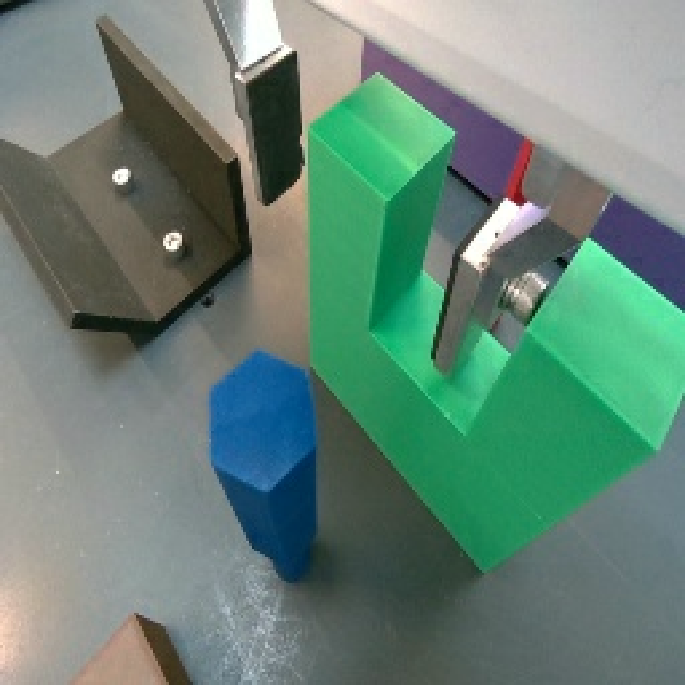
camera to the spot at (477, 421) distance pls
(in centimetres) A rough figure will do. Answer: about 12 cm
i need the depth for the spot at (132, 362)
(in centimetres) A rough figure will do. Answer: about 20 cm
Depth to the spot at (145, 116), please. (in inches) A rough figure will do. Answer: about 9 in
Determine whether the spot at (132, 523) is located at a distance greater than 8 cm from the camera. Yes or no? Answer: yes
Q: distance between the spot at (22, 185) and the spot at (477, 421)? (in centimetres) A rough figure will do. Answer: about 22 cm
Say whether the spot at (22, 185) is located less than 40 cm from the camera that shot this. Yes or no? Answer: yes
